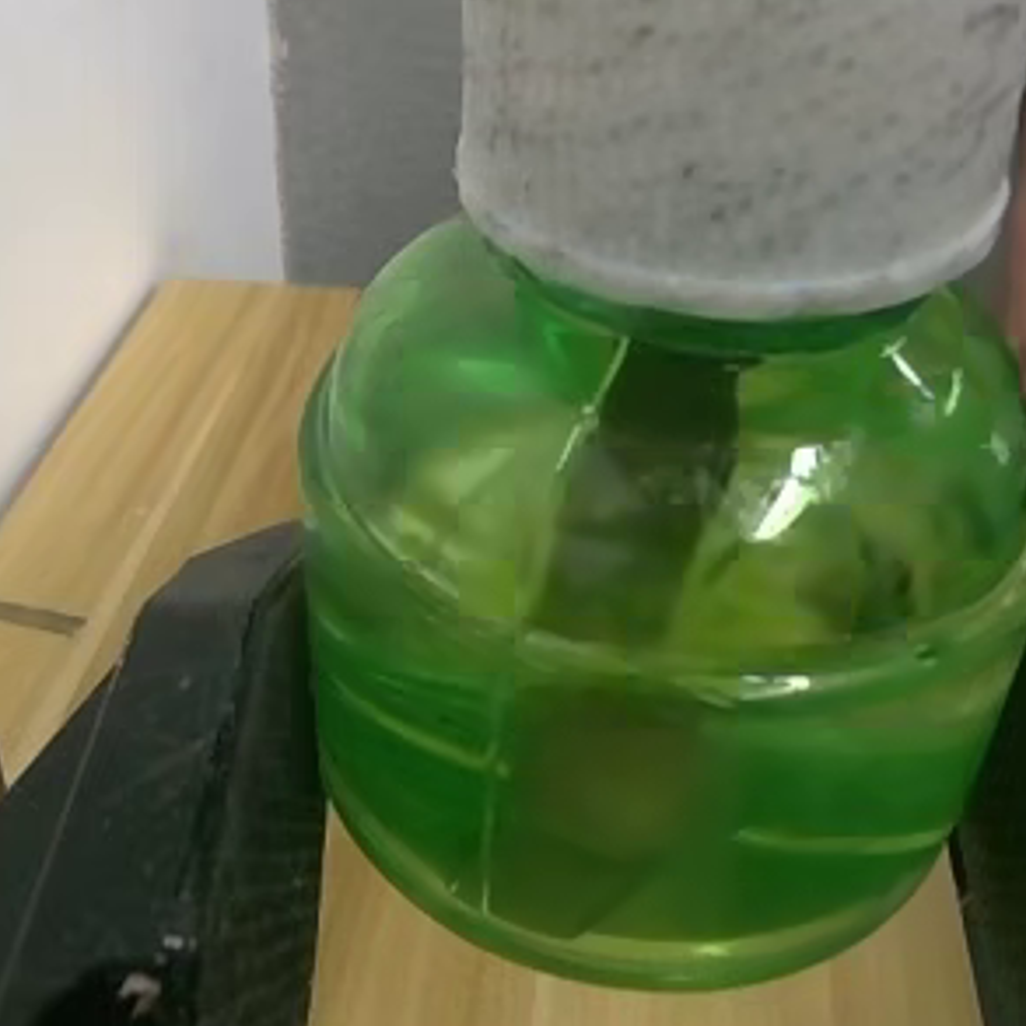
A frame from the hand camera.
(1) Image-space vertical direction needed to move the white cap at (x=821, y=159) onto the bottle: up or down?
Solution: Down.
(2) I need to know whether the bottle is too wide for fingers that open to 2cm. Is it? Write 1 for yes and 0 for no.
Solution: 1
